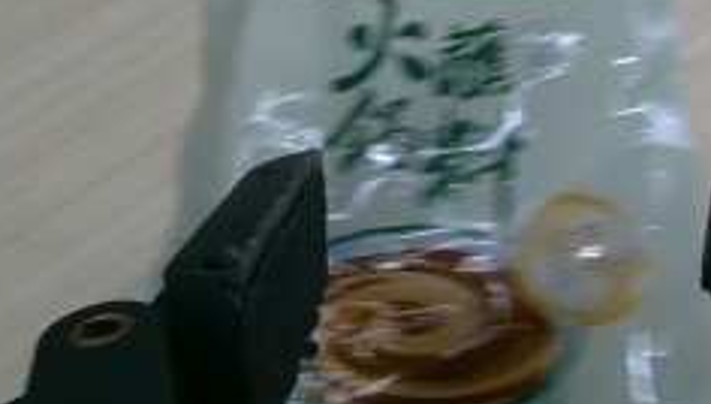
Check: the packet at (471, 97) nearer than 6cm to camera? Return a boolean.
False
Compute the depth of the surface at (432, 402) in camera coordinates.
13.8cm.
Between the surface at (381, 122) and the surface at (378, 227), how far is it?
2.6cm.
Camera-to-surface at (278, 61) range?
17.5cm.
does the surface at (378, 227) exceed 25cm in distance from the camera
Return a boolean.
False
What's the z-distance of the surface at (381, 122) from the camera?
15.9cm.
